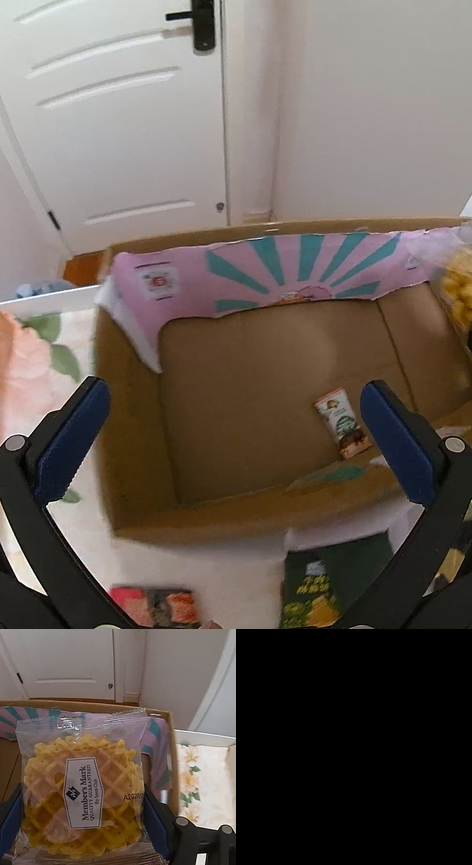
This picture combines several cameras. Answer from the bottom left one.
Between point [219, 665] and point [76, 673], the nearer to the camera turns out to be point [219, 665].
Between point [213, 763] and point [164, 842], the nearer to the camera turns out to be point [164, 842].
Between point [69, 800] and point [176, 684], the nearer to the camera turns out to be point [69, 800].
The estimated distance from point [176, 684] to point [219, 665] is 19.8 cm.
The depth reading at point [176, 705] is 38.1 cm.
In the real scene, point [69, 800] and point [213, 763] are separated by 26.9 cm, point to point.
